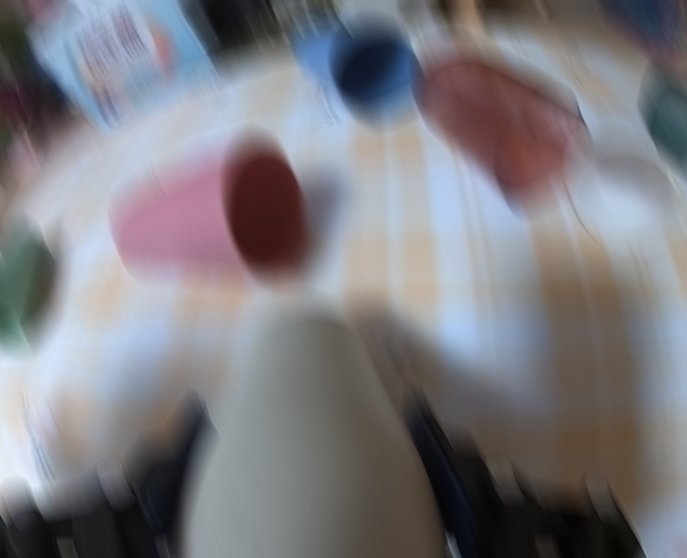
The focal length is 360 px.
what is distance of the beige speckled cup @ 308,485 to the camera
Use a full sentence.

The depth of the beige speckled cup @ 308,485 is 2.5in.

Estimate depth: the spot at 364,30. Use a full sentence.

In this image, the depth of the spot at 364,30 is roughly 7.9in.

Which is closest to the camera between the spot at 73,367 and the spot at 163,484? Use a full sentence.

Of the two, the spot at 73,367 and the spot at 163,484, the one nearest the camera is the spot at 163,484.

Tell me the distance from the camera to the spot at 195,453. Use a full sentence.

The z-distance from the camera to the spot at 195,453 is 3.2in.

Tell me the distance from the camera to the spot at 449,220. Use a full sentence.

The estimated depth of the spot at 449,220 from the camera is 7.6in.

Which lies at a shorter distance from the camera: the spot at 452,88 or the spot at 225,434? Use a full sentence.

Of the spot at 452,88 and the spot at 225,434, the one in front from the camera's view is the spot at 225,434.

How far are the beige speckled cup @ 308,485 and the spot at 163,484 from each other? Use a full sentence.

The direct distance between the beige speckled cup @ 308,485 and the spot at 163,484 works out to 1.4in.

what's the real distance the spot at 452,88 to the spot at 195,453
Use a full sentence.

From the spot at 452,88 to the spot at 195,453 it is 8.3in.

